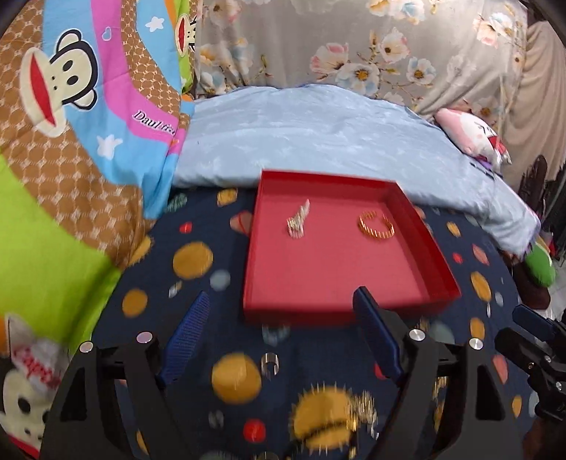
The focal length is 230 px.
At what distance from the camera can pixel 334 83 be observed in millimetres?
920

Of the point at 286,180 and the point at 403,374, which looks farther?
the point at 286,180

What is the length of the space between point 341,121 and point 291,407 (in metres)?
0.758

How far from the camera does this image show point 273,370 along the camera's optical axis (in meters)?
0.182

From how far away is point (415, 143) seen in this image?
0.648m

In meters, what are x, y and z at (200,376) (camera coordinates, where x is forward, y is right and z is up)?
(0.169, -0.077, -0.138)

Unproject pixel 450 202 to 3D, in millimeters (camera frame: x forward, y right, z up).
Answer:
(395, 370, 61)

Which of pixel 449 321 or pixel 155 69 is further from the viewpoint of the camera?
pixel 155 69

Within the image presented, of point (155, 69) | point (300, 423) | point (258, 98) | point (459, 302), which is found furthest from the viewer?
point (258, 98)

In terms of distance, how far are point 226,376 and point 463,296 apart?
1.084 feet

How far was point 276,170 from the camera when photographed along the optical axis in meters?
0.356

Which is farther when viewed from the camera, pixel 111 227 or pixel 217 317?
pixel 111 227

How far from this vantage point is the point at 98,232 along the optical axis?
22.9 cm

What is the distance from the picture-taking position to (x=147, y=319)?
204 millimetres

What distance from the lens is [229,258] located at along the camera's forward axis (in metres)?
0.280

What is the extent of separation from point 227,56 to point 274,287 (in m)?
1.065

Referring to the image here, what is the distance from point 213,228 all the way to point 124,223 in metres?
0.137

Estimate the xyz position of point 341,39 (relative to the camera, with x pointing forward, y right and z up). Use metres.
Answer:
(0.723, 0.266, 0.854)

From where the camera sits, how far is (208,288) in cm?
24.5

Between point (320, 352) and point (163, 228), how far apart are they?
0.279 meters

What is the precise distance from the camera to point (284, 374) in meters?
0.180

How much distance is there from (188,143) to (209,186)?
0.152m

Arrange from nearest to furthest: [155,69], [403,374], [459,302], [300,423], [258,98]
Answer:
1. [403,374]
2. [300,423]
3. [459,302]
4. [155,69]
5. [258,98]
